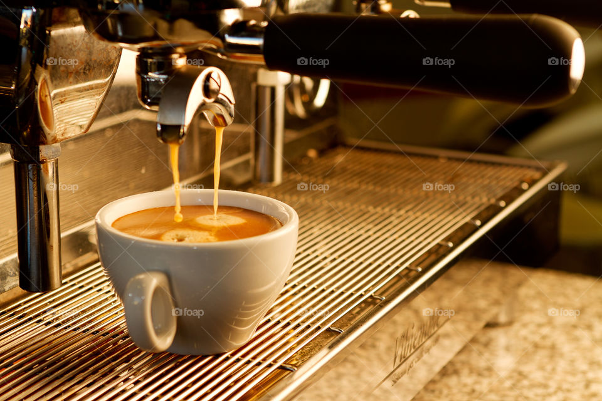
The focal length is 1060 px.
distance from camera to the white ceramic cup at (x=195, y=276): 44 centimetres
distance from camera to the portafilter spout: 42 centimetres
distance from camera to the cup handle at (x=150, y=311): 43 centimetres
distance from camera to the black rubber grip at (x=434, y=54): 39 centimetres
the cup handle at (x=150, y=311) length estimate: 3 centimetres
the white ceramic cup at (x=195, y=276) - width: 8 centimetres
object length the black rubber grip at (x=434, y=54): 12 centimetres
